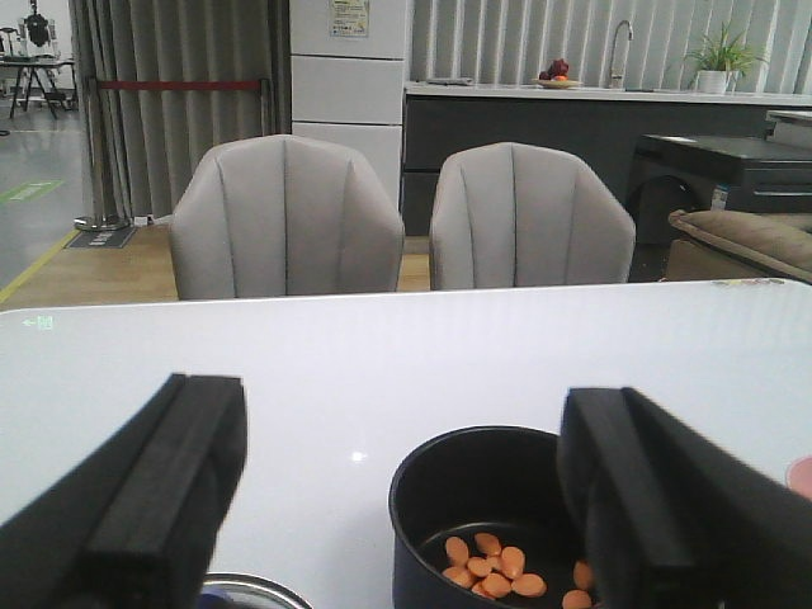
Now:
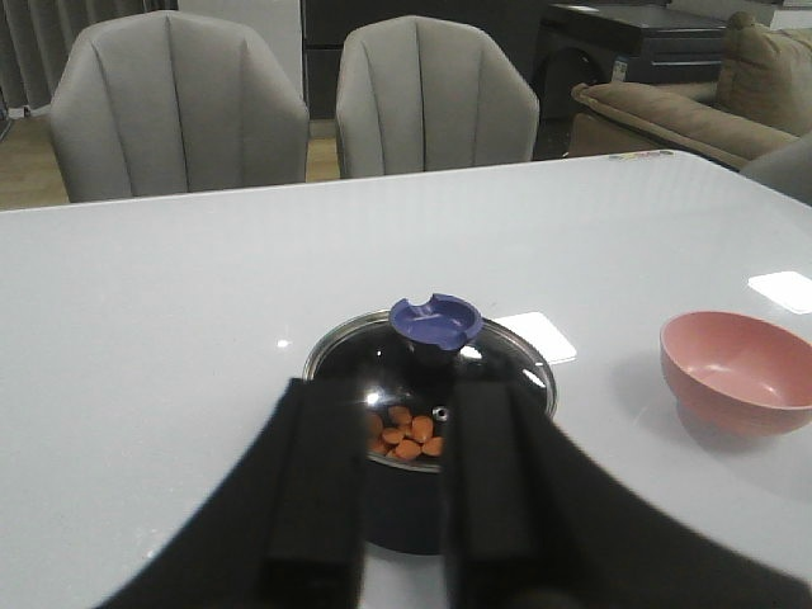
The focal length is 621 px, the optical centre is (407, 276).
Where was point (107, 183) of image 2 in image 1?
[214, 285]
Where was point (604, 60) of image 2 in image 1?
[703, 188]
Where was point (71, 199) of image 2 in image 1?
[180, 298]
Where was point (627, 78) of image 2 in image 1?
[728, 206]
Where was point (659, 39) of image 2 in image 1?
[761, 170]
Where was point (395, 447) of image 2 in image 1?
[481, 580]
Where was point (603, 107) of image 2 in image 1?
[703, 233]
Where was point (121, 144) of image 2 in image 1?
[231, 250]
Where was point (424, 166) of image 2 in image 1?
[514, 283]
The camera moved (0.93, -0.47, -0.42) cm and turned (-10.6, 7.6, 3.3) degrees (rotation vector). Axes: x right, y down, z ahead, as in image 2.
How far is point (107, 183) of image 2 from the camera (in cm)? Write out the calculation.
In image 1: (214, 285)
Lens distortion: small
With the camera's turn undone = (214, 285) rotated by (10.6, -7.6, -3.3) degrees = (113, 181)
Shift in x = 113 − 107 = 6 px, too small to triangulate
Depth by eye ≈ 120.8 cm
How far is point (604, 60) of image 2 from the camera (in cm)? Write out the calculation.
In image 1: (703, 188)
Lens distortion: small
With the camera's turn undone = (703, 188) rotated by (10.6, -7.6, -3.3) degrees = (609, 59)
Shift in x = 609 − 604 = 5 px, too small to triangulate
Depth by eye ≈ 206.5 cm
